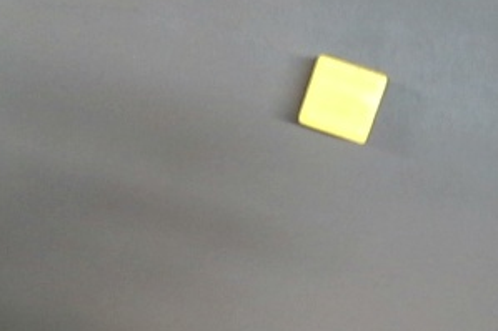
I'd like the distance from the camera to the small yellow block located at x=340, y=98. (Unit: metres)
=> The camera is 0.443 m from the small yellow block located at x=340, y=98.
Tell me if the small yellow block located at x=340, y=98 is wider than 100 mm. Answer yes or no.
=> no
